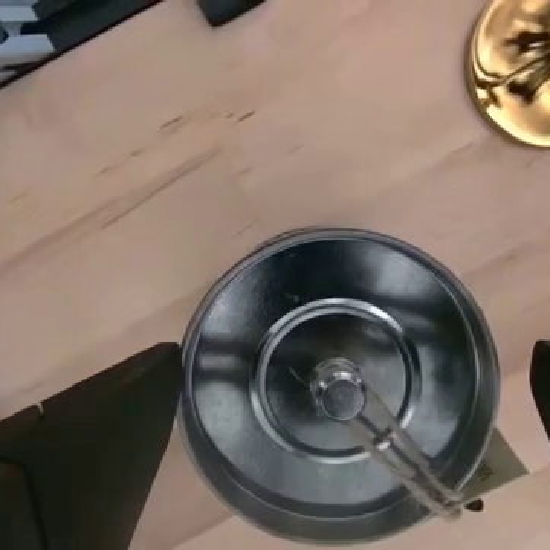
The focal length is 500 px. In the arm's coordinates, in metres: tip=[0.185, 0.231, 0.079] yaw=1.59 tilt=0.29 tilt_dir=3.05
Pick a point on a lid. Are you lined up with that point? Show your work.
Lid: pixel (338, 323)
Spot straight below the gripper: (359, 361)
Offset right in the image: about -0.006 m
Offset up in the image: about 0.010 m
Image right, in the arm's axes = (cos(yaw), sin(yaw)) = (cos(1.59), sin(1.59)) = (-0.019, 1.000)
Image up, in the arm's axes = (-sin(yaw), cos(yaw)) = (-1.000, -0.019)
Move = offset right * image right + offset up * image up = -0.006 * (-0.019, 1.000) + 0.010 * (-1.000, -0.019) = (-0.010, -0.006) m
Goal = tip + move = (0.185, 0.231) + (-0.010, -0.006) = (0.175, 0.225) m
Length of the move = sqrt((-0.010)^2 + (-0.006)^2) = 0.012 m
Lined up (within 0.02 m)? 0.012 < 0.02, so yes
